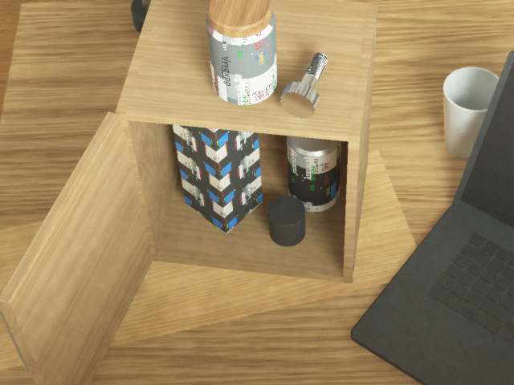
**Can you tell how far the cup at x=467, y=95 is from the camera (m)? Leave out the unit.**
1.40

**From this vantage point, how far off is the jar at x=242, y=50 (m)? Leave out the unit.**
1.04

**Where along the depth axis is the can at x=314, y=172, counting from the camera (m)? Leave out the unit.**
1.28

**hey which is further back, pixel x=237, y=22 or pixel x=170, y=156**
pixel x=170, y=156

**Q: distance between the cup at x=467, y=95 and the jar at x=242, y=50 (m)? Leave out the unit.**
0.47

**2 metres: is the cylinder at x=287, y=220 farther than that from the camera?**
No

